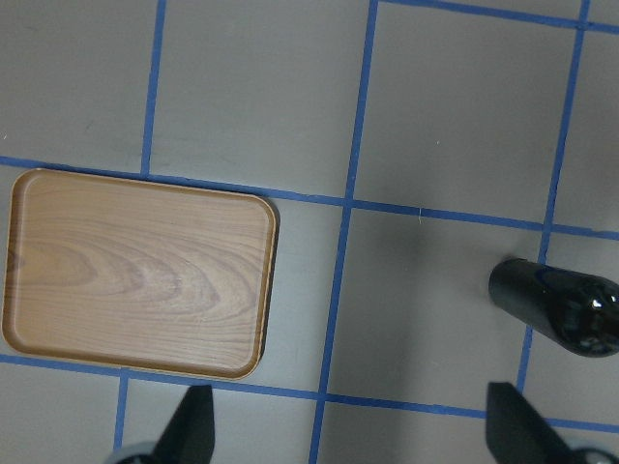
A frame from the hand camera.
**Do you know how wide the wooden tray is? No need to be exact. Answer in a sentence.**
The physical width of the wooden tray comes out to 31 cm.

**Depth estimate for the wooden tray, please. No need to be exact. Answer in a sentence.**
The distance from the camera to the wooden tray comes out to 53 cm.

